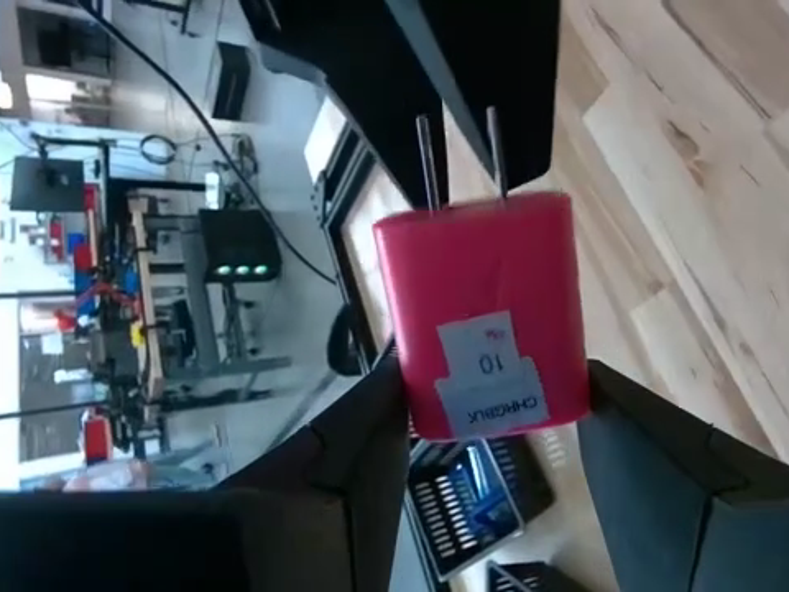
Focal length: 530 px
<question>Exceeds 5.6cm in width: the pink charger block?</question>
<answer>nope</answer>
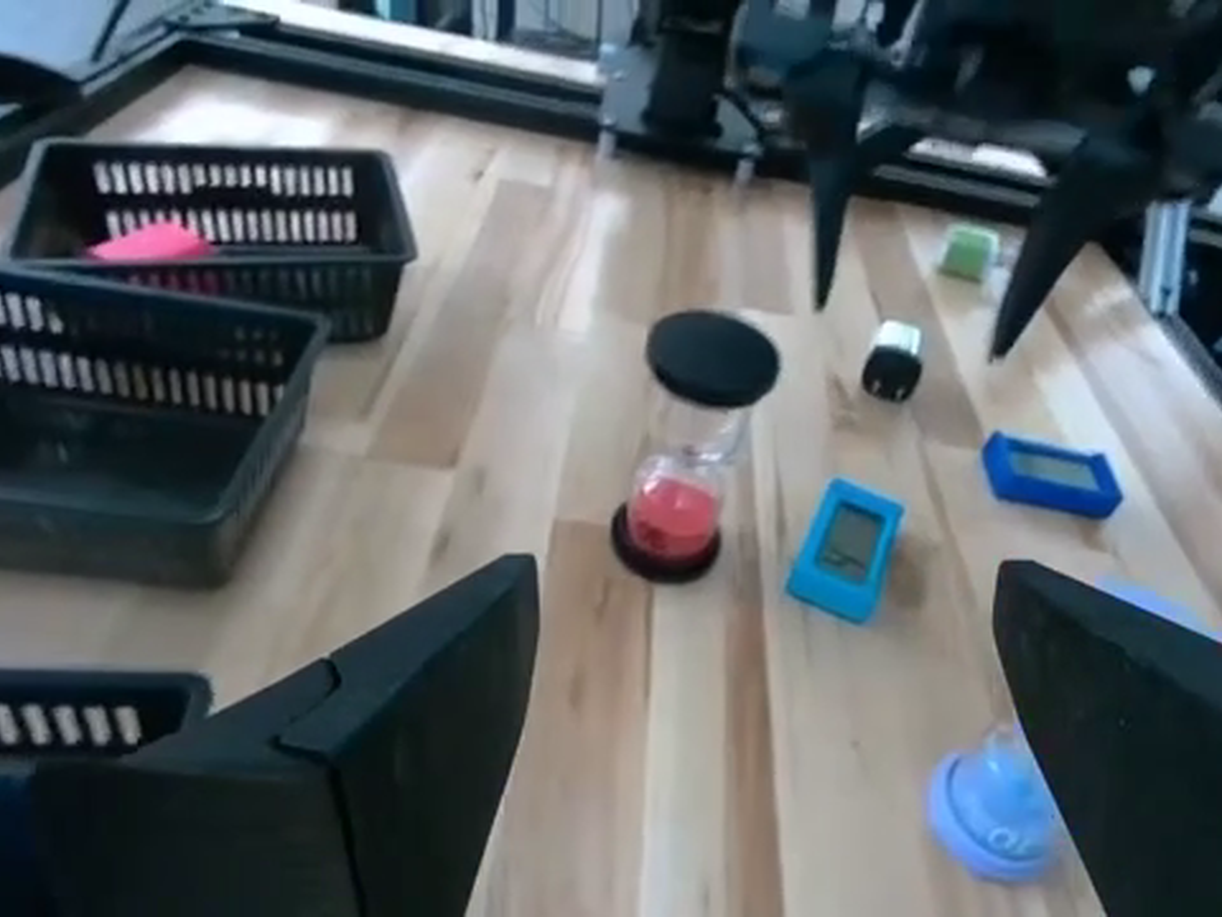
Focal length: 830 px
<question>Exceeds 8cm in width: the black cap @ 714,357?</question>
<answer>nope</answer>
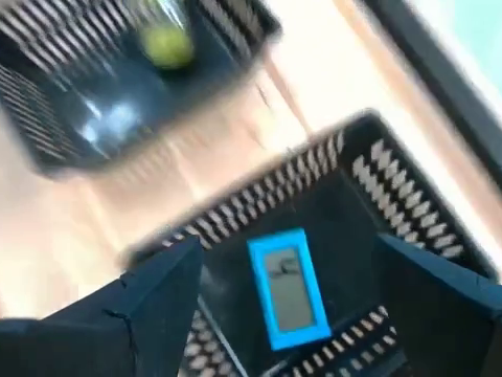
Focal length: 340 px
<question>Exceeds 5cm in width: the grey display?</question>
<answer>nope</answer>
